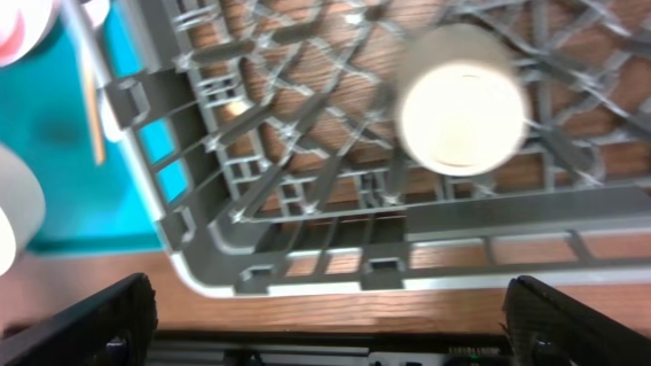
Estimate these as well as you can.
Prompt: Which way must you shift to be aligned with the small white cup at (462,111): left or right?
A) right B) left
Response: A

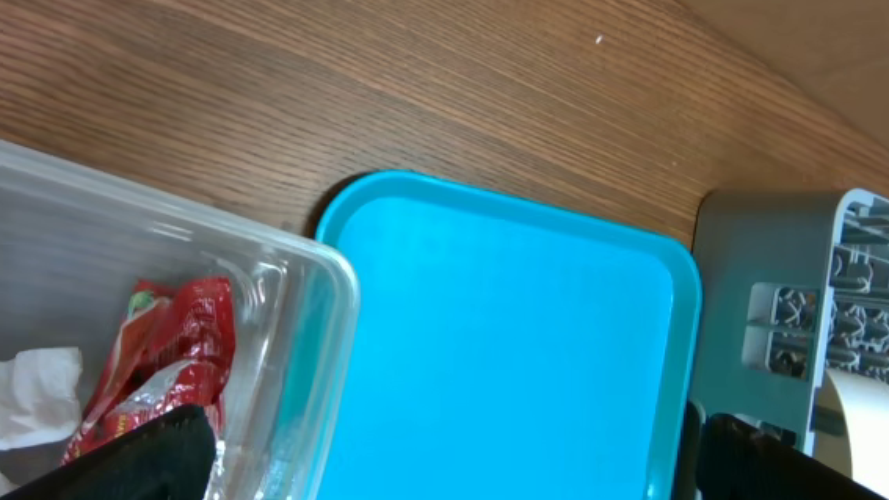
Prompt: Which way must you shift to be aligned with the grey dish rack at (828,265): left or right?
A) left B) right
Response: B

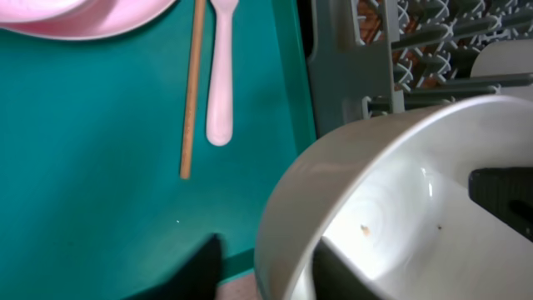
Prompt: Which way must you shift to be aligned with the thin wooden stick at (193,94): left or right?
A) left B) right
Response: A

